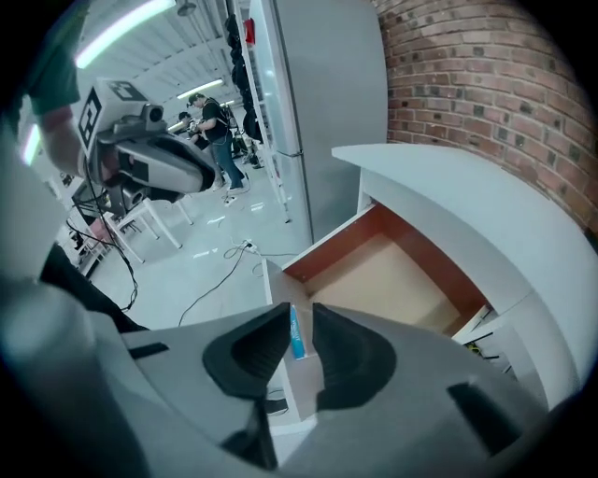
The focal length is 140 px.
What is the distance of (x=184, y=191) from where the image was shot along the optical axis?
117 mm

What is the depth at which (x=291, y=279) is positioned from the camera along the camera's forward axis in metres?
0.361

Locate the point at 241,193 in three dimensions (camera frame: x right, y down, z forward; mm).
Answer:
(-997, -694, 2220)

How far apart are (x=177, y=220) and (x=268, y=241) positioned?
196.3cm

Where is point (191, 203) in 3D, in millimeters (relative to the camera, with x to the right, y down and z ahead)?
(-2189, -619, 2371)

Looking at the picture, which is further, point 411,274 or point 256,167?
point 256,167

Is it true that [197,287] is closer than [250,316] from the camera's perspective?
No

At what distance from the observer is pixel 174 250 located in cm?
134.3

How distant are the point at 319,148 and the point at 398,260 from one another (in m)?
0.535

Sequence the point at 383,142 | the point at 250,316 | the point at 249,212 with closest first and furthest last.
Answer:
the point at 250,316 < the point at 383,142 < the point at 249,212

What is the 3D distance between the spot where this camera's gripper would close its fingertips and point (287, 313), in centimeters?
1.0

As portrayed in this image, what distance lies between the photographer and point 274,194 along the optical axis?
1.967m

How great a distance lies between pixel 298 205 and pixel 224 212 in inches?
58.85

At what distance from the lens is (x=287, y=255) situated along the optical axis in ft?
3.534

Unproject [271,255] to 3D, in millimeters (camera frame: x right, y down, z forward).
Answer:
(-235, 162, 1102)

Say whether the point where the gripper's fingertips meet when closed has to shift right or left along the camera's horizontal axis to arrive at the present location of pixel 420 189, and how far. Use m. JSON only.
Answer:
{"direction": "right", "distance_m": 0.121}

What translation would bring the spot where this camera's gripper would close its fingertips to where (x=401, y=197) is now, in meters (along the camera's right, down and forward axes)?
(0.160, -0.110, 0.079)

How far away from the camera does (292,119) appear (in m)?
0.456

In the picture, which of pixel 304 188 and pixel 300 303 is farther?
pixel 304 188

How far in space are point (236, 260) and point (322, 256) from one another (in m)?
0.966

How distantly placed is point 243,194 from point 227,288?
168.2 cm

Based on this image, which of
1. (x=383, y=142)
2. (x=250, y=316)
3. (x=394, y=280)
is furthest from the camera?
(x=383, y=142)

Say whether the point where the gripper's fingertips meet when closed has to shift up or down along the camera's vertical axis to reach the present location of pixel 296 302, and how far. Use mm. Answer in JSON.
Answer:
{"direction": "down", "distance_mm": 101}

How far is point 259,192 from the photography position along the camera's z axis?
210.5 cm

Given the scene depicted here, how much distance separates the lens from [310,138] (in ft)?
1.715

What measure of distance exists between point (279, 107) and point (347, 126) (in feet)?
0.990

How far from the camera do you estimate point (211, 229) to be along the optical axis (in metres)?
1.539
